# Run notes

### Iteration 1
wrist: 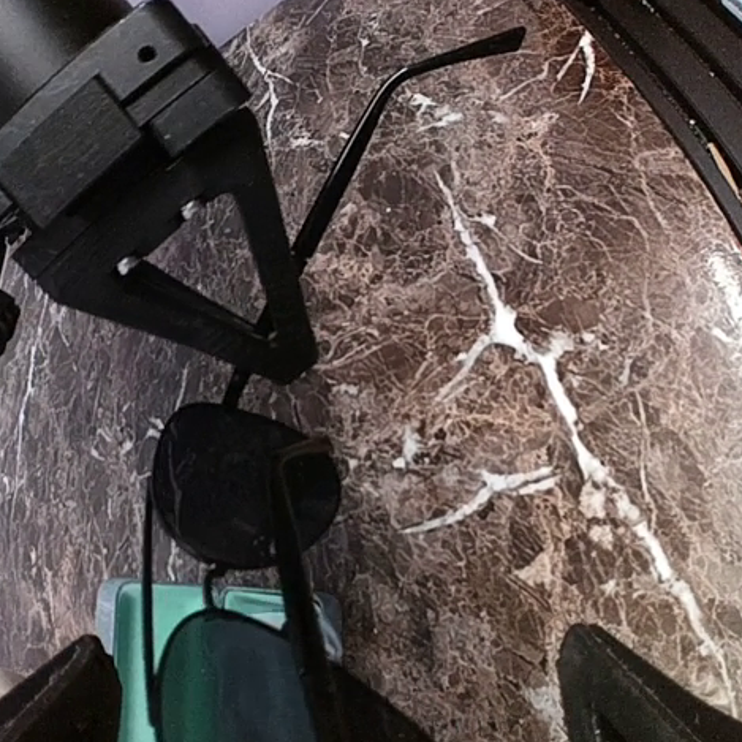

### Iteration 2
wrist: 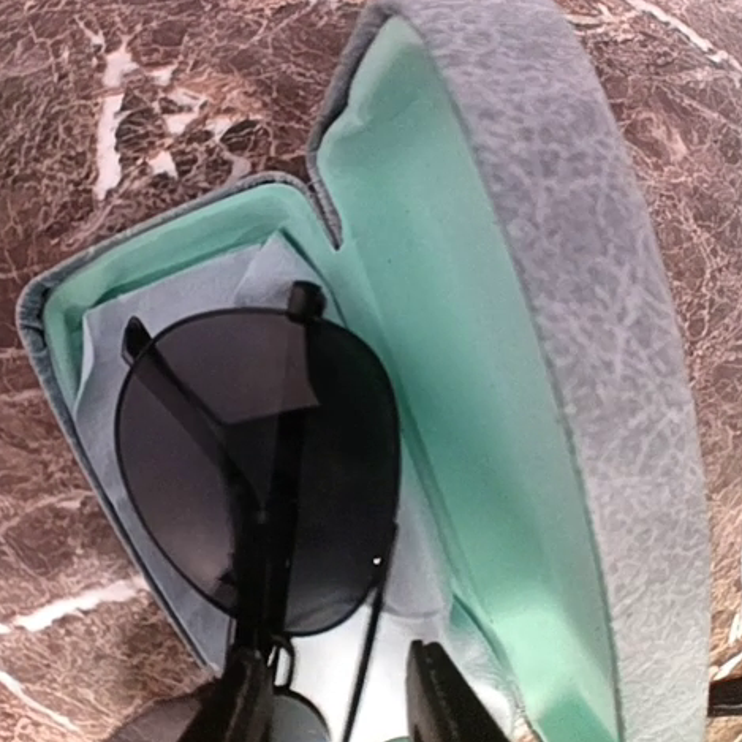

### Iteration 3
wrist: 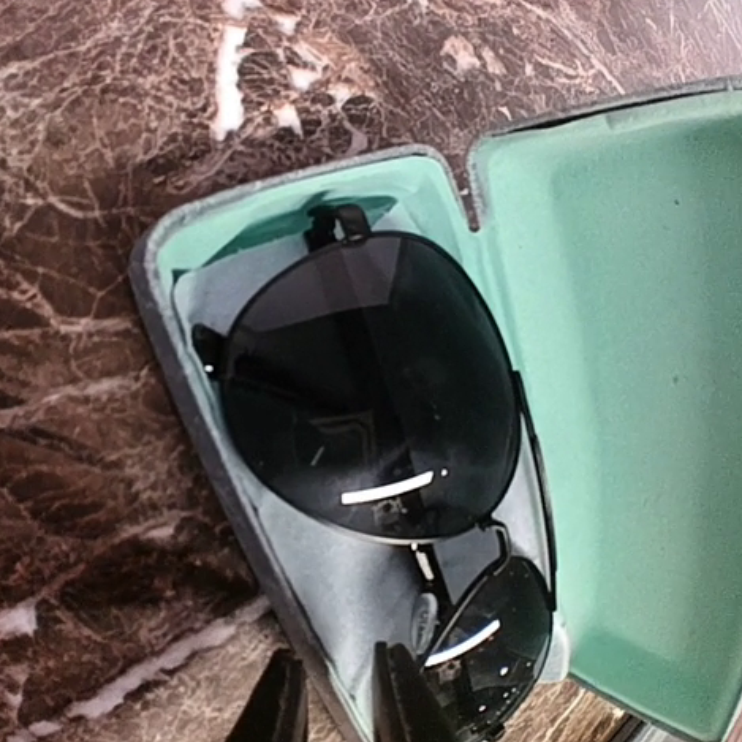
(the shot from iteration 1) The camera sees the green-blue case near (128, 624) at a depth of 0.210 meters.
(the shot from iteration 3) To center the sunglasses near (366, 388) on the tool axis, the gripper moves 0.004 meters right and 0.048 meters up.
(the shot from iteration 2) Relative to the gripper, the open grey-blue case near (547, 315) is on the right.
